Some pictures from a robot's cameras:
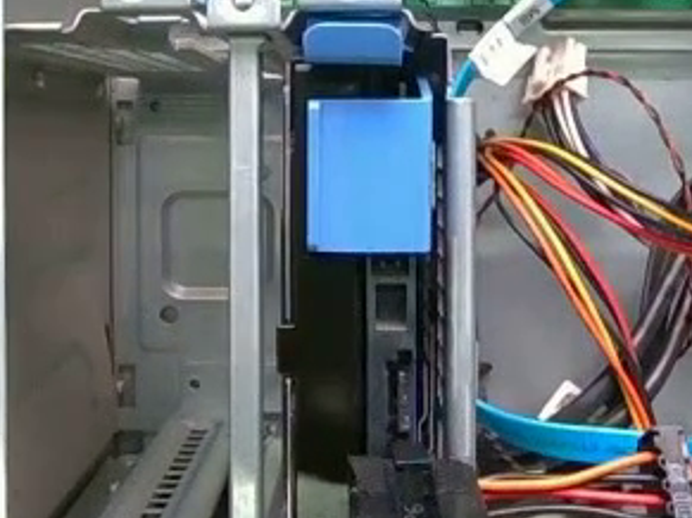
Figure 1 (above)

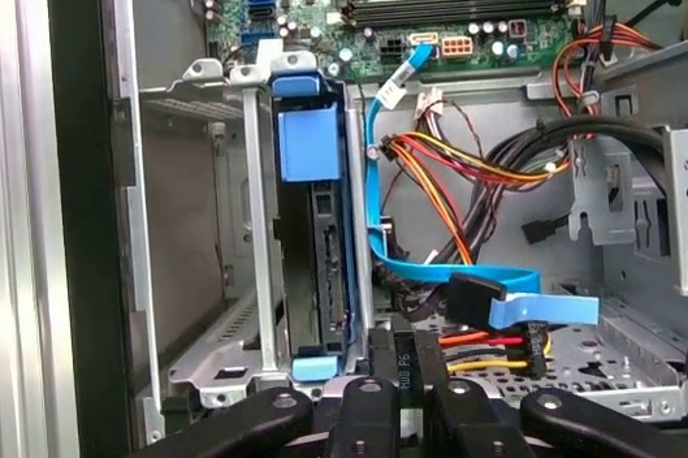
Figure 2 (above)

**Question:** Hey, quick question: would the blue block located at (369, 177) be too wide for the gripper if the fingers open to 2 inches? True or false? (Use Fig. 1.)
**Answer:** false

